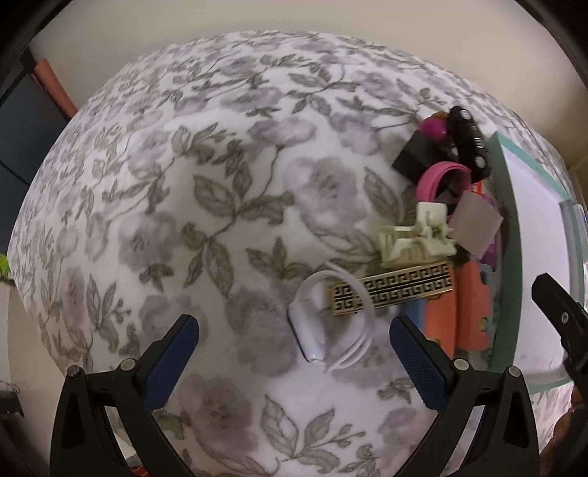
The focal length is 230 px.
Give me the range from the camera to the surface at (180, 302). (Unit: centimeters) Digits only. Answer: 15.6
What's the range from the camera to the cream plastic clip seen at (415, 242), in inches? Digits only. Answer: 5.1
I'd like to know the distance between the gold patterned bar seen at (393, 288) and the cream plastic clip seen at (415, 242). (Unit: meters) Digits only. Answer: 0.033
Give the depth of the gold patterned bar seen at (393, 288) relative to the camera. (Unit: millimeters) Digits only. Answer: 128
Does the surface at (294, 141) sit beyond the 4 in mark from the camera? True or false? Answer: True
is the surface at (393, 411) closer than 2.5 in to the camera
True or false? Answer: False
